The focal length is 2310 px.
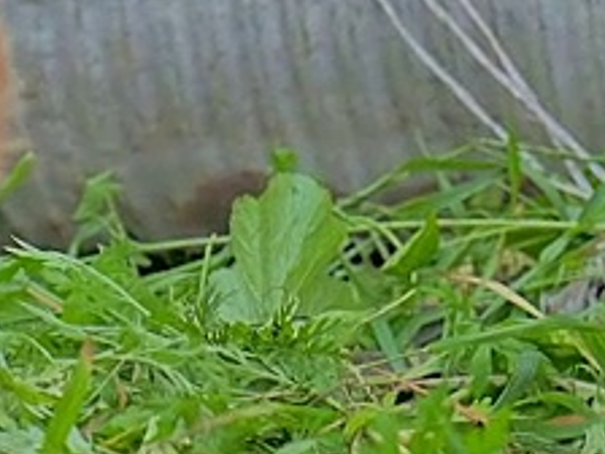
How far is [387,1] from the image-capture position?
3656mm

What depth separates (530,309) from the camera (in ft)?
9.73

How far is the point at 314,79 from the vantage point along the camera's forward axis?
12.3ft

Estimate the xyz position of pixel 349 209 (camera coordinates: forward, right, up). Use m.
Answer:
(3.63, 0.07, 0.03)

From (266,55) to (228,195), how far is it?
0.87 feet

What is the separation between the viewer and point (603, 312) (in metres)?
2.94

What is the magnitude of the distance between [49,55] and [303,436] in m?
1.60

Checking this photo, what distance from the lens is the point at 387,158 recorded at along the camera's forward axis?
12.3 feet

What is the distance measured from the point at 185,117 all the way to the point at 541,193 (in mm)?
703

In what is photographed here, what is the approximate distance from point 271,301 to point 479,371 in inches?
13.5

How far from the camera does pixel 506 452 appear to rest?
2.46m

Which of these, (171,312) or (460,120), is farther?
(460,120)

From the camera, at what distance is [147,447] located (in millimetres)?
2293

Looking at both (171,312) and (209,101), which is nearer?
(171,312)

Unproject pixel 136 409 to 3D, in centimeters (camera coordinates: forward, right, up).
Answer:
(249, -18, -19)

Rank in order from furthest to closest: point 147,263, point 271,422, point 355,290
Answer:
1. point 147,263
2. point 355,290
3. point 271,422

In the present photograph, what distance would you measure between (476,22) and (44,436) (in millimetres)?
1468

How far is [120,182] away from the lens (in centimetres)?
393

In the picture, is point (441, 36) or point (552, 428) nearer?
point (552, 428)

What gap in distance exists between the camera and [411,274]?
3.14 metres

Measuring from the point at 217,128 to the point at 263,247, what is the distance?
0.89 meters

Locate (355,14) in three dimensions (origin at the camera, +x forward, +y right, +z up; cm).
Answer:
(370, 8, 34)

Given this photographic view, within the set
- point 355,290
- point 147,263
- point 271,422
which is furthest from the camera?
point 147,263
